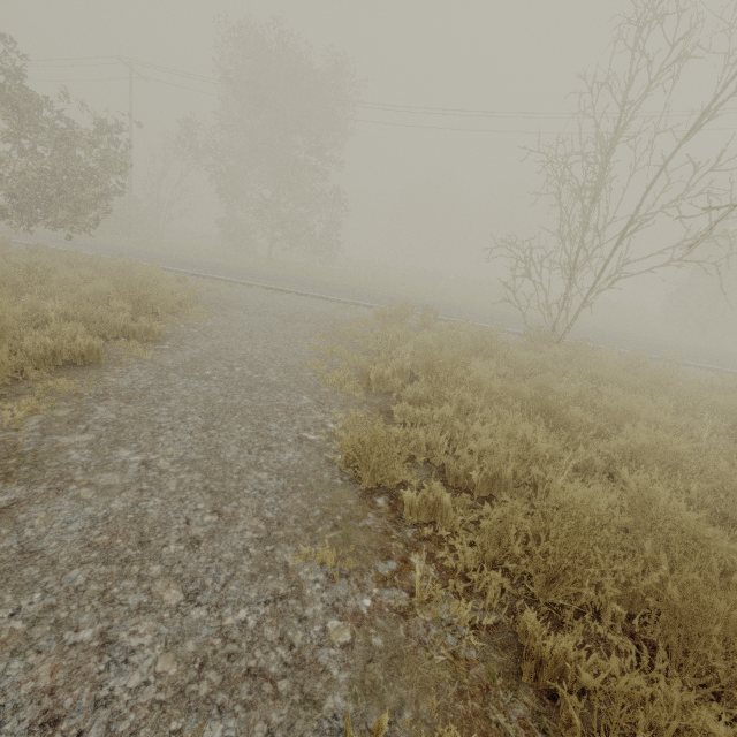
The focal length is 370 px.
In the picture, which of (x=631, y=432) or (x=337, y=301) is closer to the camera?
(x=631, y=432)

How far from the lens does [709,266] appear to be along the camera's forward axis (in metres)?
21.4

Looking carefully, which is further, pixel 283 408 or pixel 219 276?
pixel 219 276

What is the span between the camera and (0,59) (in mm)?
11438

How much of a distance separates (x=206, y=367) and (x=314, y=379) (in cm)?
163

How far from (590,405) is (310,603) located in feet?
15.6

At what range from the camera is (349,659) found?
6.15 ft

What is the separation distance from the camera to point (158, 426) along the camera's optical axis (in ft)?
12.3

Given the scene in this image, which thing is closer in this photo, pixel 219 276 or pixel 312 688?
pixel 312 688

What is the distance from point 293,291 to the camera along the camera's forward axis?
13.7 meters

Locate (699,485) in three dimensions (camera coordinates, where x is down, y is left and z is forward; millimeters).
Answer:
(1174, -3325, 3701)

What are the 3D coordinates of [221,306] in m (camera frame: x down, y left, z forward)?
(-1.69, 4.03, 10.12)

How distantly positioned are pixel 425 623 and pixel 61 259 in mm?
13433

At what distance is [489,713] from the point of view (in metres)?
1.74

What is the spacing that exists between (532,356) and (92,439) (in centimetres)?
721

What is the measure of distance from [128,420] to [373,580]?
2966mm

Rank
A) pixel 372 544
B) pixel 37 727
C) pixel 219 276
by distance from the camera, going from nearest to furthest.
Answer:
pixel 37 727
pixel 372 544
pixel 219 276

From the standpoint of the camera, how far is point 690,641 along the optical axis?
2.15 m

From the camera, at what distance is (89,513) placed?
2.53m

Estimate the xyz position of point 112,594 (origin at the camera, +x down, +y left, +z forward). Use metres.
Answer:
(1.23, 1.39, 2.00)

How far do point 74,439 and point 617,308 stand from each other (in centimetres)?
3383

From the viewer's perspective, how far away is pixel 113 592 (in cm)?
202

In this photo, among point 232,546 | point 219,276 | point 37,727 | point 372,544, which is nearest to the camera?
point 37,727
